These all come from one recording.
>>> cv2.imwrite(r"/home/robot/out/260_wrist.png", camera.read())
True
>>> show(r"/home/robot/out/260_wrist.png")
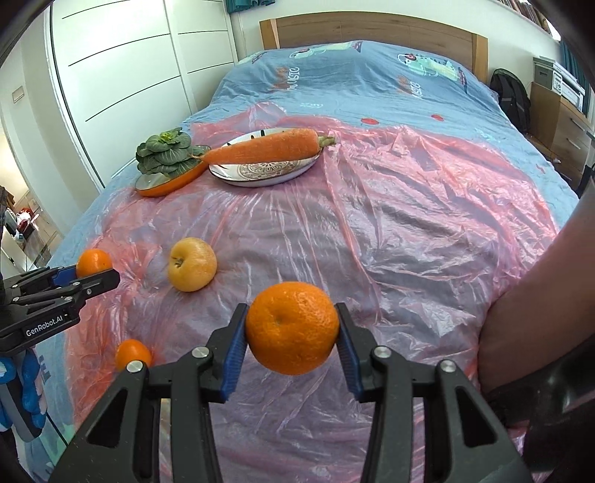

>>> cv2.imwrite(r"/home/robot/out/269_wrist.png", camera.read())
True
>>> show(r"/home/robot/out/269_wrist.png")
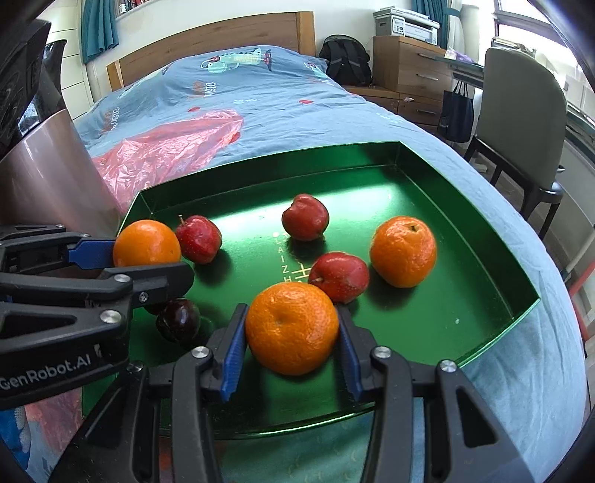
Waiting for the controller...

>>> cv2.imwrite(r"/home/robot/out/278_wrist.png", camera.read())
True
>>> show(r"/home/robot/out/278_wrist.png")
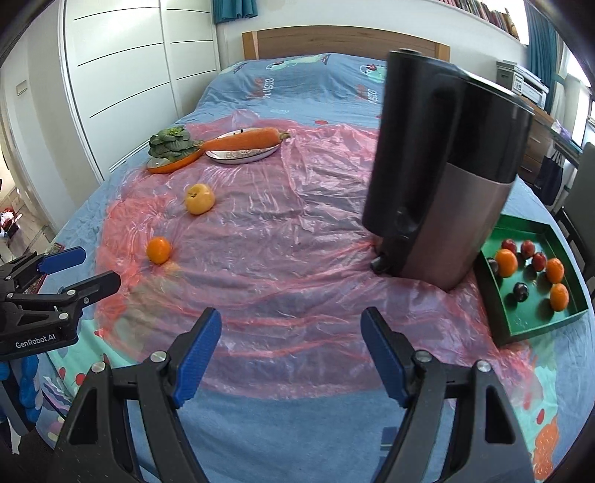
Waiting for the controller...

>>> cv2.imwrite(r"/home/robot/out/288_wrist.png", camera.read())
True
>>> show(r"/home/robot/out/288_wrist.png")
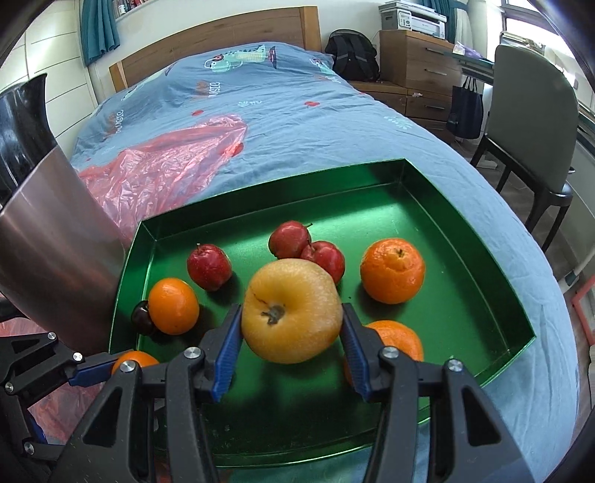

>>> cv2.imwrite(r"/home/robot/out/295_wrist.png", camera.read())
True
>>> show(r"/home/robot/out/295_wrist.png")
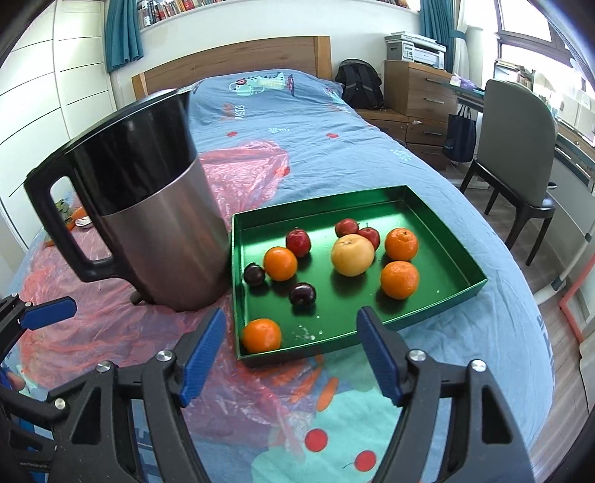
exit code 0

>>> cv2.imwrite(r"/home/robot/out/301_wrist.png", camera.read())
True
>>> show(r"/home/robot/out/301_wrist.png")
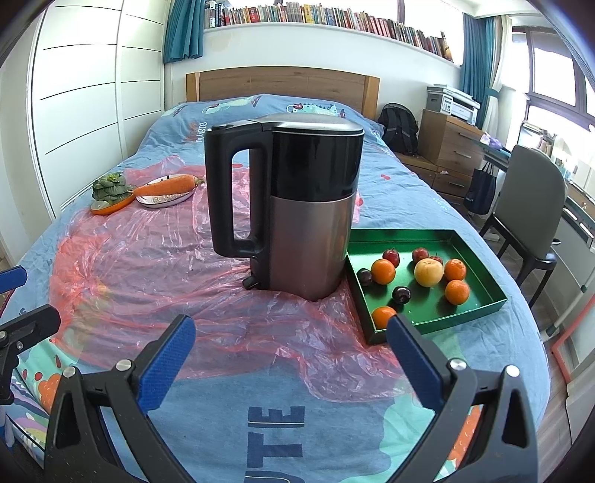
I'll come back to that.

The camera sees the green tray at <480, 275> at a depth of 345 mm.
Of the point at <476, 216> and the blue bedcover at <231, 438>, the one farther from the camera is the point at <476, 216>.
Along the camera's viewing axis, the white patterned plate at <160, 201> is 523 mm out.
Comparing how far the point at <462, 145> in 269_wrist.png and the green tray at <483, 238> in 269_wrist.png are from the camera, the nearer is the green tray at <483, 238> in 269_wrist.png.
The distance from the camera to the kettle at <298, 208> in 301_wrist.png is 241 mm.
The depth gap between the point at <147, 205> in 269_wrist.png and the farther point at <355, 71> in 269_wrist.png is 900 mm.
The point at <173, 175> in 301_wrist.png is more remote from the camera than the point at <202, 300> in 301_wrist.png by 347 mm.
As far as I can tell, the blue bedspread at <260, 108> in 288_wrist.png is 513 mm from the camera.
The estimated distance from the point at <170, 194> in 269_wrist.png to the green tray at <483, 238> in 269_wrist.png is 293 mm.
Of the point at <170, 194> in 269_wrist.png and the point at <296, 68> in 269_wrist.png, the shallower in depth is the point at <170, 194> in 269_wrist.png.
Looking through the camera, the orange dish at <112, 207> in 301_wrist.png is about 491 mm away.
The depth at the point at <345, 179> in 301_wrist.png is 231 mm.
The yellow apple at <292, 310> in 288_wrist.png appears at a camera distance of 96 mm.
